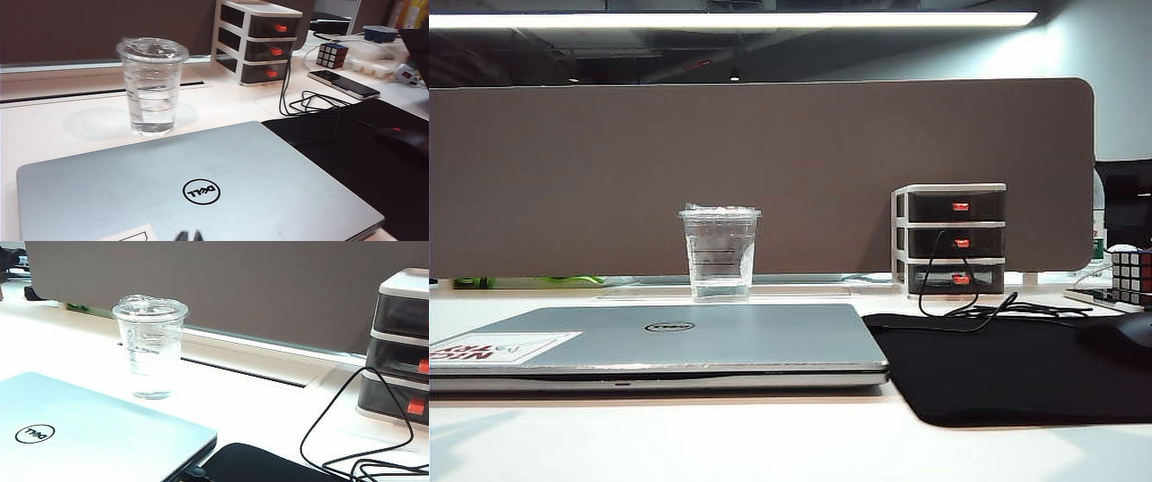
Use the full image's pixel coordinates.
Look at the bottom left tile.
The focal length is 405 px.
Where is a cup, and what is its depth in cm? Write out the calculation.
Position in the image: (153, 349)
Opposite edges: (138, 397), (152, 297)
Apparent size = √((152 - 138)² + (397 - 297)²) = 101 px
Physical size ≈ 13.2 cm
Distance from the camera = focal length × physical size / apparent size = 405 × 13.2 / 101 = 52.9 cm
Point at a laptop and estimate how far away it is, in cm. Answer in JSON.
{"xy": [48, 455], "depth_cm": 39.4}
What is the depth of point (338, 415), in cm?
50.7
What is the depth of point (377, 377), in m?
0.481
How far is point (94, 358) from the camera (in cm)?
70.2
